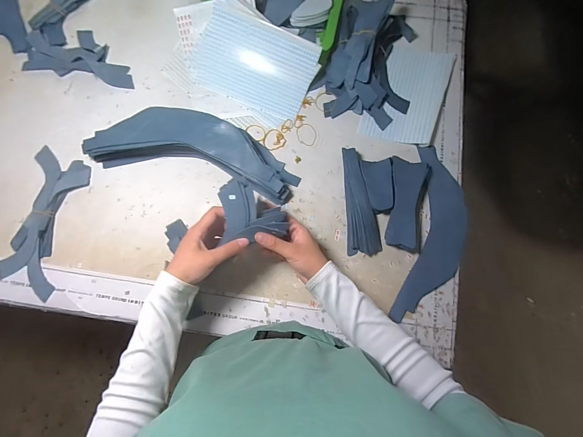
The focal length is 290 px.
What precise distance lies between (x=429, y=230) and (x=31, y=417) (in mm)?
1659

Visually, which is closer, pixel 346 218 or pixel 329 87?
pixel 346 218

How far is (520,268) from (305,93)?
1.40m

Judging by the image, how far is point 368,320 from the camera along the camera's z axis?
37.7 centimetres

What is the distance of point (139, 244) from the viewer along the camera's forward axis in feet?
1.61

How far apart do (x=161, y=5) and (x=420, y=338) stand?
0.79 metres

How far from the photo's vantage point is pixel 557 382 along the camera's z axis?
4.230 feet

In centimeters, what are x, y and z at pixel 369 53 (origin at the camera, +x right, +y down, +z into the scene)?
(13.9, -29.4, 53.7)

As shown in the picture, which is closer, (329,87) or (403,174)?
(403,174)

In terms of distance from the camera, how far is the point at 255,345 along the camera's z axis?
330 millimetres

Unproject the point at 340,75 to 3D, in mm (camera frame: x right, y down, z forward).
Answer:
(90, -265, 556)

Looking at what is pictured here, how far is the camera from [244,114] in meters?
0.55

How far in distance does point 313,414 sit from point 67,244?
1.630ft

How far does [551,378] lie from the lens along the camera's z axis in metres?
1.29

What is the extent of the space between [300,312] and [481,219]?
4.126 feet

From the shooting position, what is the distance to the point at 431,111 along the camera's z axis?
554 mm

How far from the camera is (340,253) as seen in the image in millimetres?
505

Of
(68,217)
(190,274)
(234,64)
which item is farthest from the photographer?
(234,64)

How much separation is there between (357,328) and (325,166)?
0.942ft

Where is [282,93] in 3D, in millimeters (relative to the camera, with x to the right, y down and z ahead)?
(-17, -234, 559)

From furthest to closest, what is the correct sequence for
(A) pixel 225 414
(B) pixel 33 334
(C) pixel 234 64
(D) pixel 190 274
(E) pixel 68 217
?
(B) pixel 33 334 > (C) pixel 234 64 > (E) pixel 68 217 > (D) pixel 190 274 > (A) pixel 225 414

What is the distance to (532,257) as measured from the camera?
4.551ft

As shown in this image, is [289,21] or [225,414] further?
[289,21]
